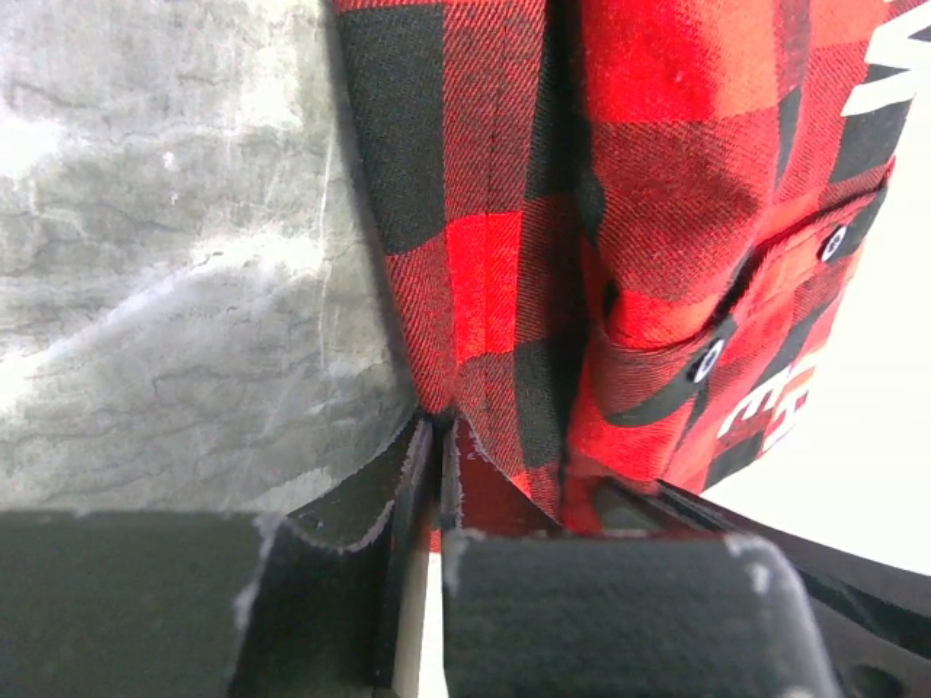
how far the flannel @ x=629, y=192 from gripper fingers roughly 7.2 cm
